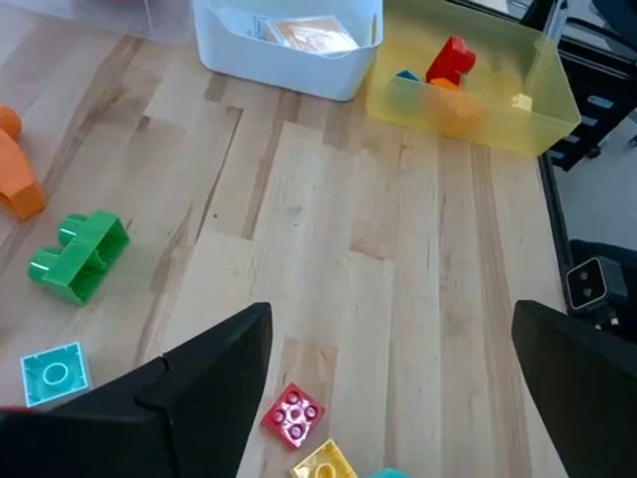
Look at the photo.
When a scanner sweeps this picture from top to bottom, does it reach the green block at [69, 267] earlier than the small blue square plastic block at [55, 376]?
yes

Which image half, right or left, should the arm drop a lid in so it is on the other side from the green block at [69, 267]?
right

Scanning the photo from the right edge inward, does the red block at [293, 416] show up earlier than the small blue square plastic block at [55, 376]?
yes

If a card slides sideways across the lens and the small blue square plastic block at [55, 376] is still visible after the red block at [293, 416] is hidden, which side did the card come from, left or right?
right

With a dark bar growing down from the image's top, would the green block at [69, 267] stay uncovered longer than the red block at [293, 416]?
no

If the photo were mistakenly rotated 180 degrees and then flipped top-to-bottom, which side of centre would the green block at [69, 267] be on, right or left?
right

